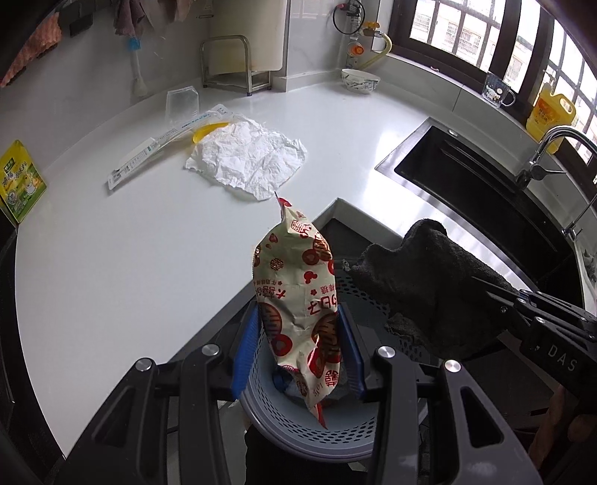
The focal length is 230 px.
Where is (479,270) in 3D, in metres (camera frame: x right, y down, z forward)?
(0.128, 0.014, 0.124)

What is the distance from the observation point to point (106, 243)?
0.692 feet

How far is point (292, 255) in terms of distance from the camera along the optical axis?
0.112m

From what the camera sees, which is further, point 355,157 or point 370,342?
point 355,157

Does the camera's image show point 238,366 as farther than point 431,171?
No

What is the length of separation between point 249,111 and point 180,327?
1.399ft

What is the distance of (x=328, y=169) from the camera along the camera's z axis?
0.303 metres

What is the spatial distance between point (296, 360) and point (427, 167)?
0.676 meters

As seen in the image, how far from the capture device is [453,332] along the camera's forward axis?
0.427 feet

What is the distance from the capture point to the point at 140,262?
20.3 centimetres

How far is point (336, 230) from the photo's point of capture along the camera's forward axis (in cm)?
30.9

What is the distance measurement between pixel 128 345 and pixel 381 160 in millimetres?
413

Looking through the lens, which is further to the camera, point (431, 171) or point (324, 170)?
point (431, 171)

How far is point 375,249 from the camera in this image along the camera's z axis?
0.582 ft

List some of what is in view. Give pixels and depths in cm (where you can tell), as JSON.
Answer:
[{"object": "upright red-and-cream snack bag", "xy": [299, 295], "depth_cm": 10.9}, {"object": "bowl", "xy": [360, 80], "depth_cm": 48.4}, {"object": "crumpled white paper", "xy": [246, 156], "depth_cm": 30.1}, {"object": "long flat wrapper", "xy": [164, 138], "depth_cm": 27.7}, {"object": "white L-shaped counter", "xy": [123, 261], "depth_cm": 20.1}, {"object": "clear plastic cup", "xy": [181, 102]}]

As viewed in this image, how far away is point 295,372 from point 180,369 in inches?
2.28

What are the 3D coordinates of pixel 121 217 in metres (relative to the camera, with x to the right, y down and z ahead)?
(-0.237, -0.044, 0.235)

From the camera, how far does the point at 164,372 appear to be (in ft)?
0.219
